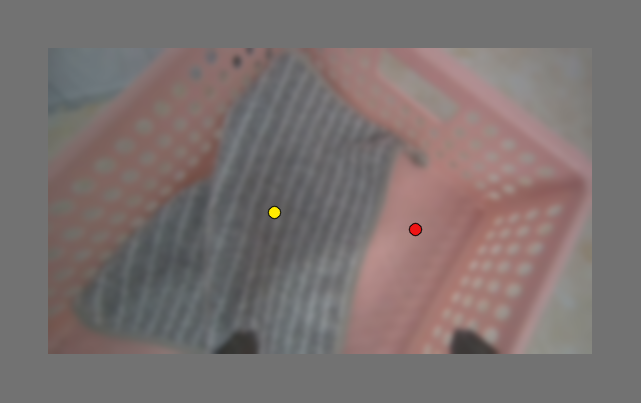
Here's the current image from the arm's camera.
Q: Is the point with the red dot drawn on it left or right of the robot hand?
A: right
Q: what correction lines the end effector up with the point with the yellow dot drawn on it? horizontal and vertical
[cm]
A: 5.7 left, then 0.8 up
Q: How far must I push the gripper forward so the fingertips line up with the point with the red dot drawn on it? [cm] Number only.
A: 9.6
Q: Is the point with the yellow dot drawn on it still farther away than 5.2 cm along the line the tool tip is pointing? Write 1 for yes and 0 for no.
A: 1
